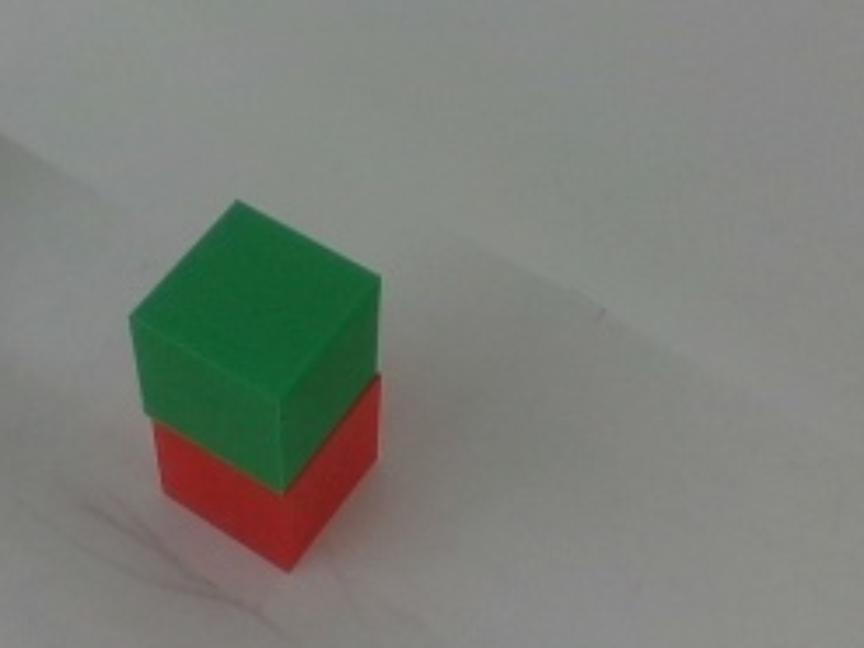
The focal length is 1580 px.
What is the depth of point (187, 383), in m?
0.435
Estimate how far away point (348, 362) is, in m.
0.442
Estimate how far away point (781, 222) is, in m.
0.581
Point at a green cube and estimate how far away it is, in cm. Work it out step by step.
Pixel: (257, 320)
Opposite edges: (196, 440), (311, 244)
Size in the image = sqrt((311 - 196)^2 + (440 - 244)^2) = 227 px
True size: about 6.6 cm
Depth = focal length * true size / size in the image = 1580 * 6.6 / 227 = 45.9 cm
